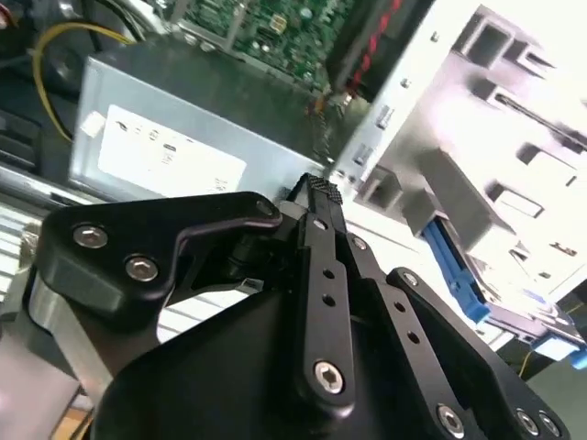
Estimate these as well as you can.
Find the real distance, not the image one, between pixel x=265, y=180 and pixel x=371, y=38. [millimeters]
94 mm.

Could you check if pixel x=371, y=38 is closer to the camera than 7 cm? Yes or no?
No.

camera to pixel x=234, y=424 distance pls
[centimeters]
5.6 cm.

